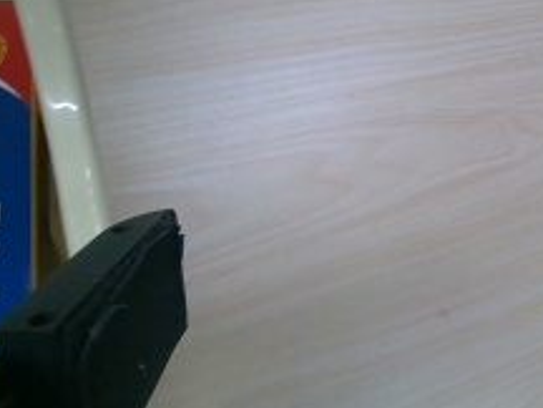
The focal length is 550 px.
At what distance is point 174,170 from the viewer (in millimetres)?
288

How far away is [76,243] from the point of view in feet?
0.450

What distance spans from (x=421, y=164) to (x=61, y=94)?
22.1cm

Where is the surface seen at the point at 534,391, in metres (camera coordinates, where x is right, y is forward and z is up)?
(0.164, 0.323, -0.118)

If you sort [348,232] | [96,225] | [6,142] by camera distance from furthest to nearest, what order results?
[348,232] > [6,142] > [96,225]

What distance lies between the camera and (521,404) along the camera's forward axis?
12.61 inches

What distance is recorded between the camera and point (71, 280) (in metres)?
0.077

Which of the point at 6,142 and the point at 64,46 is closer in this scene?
the point at 64,46

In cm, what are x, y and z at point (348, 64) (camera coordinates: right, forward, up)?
(4.5, 31.2, 8.0)

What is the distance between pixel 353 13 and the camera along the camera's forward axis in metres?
0.314

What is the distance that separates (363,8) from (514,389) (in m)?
0.248

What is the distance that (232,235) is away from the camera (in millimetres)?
292

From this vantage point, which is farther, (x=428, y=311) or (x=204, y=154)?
(x=428, y=311)

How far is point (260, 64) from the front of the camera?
301 millimetres

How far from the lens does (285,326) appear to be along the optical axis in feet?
0.970

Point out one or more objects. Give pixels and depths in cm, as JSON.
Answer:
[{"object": "bin", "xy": [56, 117], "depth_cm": 14.8}]

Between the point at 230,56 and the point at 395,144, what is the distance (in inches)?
4.17
